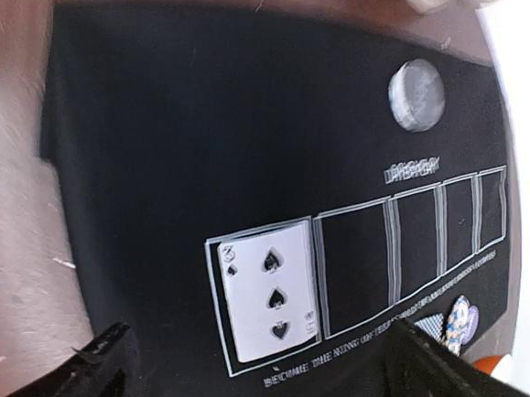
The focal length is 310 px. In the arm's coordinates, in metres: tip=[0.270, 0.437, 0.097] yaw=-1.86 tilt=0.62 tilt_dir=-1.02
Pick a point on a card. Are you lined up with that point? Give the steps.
Card: at (267, 275)
Going straight down, the gripper lands at: (198, 281)
Error right in the picture ≈ 0.043 m
Error up in the picture ≈ -0.002 m
Picture right, in the arm's axes = (cos(yaw), sin(yaw)) = (cos(-1.86), sin(-1.86)) = (-0.285, -0.958)
Picture up, in the arm's axes = (-sin(yaw), cos(yaw)) = (0.958, -0.285)
Move = error right × picture right + error up × picture up = 0.043 × (-0.285, -0.958) + (-0.002) × (0.958, -0.285) = (-0.014, -0.041) m
New position = tip + move = (0.270, 0.437) + (-0.014, -0.041) = (0.256, 0.396) m
Length of the move = √((-0.014)² + (-0.041)²) = 0.043 m
Lined up (within 0.02 m)? 0.043 ≥ 0.02, so no
